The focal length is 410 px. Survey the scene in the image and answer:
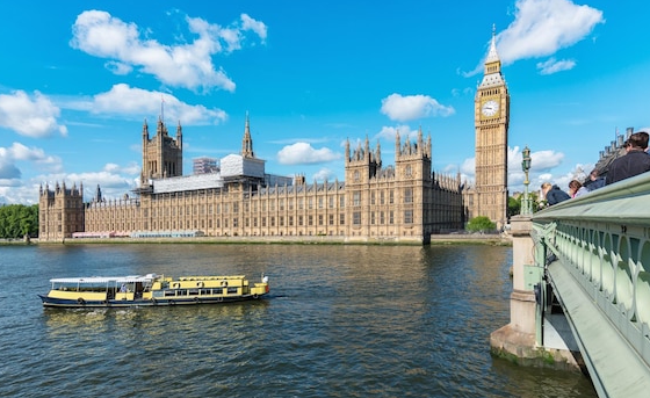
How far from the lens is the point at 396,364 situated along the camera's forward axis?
67.7ft

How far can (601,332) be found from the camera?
6044mm

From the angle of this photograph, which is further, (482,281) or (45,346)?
(482,281)

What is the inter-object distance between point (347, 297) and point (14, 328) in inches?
990

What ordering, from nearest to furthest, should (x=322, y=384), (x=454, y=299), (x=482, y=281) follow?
(x=322, y=384) < (x=454, y=299) < (x=482, y=281)

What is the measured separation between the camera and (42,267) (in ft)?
216

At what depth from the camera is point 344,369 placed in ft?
66.7

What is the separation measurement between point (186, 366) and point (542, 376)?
1687cm

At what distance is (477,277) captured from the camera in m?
43.7

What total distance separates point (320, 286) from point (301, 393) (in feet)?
75.4

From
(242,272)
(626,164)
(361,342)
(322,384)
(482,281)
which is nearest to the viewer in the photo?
(626,164)

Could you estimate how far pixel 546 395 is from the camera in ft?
54.8

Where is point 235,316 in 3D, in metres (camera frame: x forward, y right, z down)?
(31.06, -6.81, 8.86)

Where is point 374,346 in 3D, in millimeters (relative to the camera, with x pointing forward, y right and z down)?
(23274, 2737, 8252)

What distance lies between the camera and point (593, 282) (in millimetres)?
7387

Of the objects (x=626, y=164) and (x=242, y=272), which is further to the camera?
(x=242, y=272)

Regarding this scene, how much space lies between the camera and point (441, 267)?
170 feet

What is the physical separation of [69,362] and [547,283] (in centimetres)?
2479

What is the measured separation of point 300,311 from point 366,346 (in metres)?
9.05

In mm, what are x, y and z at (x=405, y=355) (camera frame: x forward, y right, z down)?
(21761, 4185, 8179)

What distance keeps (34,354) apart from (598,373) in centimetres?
2869

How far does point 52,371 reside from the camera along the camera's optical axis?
21.2m
